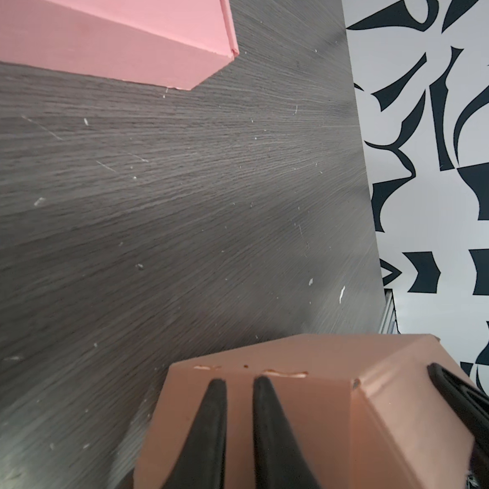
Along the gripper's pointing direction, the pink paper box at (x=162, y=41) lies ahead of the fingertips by 8.8 centimeters.
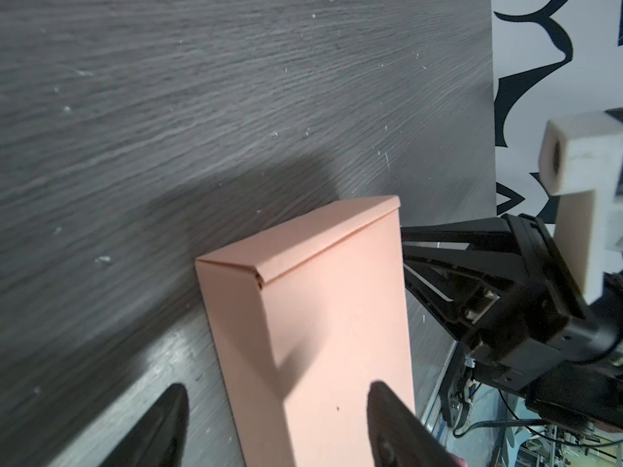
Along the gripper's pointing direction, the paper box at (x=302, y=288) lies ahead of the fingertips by 2.1 centimeters.
